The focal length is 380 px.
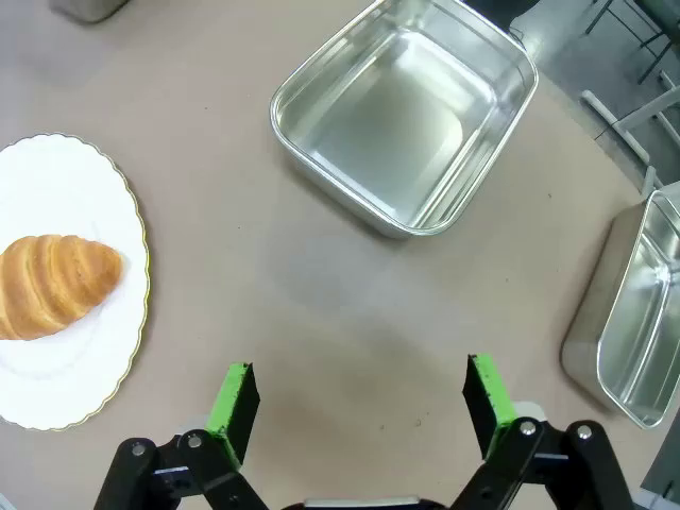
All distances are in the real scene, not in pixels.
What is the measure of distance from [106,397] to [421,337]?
0.22 metres

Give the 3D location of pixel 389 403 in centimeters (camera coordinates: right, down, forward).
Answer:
(3.3, 9.5, 24.7)

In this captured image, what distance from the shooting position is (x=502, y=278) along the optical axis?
0.880 feet

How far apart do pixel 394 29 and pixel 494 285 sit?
22.0 cm

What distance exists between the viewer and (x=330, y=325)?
24.8 cm

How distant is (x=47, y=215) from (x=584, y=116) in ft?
6.07

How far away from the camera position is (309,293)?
24.9cm

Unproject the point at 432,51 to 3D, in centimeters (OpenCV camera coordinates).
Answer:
(7.8, -17.8, 28.3)

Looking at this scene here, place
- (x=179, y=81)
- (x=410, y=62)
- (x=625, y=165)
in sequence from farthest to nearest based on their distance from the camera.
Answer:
(x=625, y=165) → (x=410, y=62) → (x=179, y=81)

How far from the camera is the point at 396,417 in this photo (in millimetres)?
246

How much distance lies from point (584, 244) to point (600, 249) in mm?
21

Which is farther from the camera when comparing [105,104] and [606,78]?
[606,78]

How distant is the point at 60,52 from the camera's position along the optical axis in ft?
0.80

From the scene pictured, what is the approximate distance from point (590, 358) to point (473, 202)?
5.69 inches

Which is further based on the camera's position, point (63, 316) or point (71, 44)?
point (71, 44)

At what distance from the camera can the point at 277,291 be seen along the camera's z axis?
0.25 metres

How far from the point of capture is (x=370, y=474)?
0.24m

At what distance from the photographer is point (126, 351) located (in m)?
0.22

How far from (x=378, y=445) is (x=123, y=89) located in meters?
0.33

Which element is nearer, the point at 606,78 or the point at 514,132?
the point at 514,132

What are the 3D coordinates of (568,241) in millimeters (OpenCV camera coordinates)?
(191, -18, 281)

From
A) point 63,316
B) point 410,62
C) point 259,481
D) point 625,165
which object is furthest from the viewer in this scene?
point 625,165

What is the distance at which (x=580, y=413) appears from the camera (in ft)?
0.87
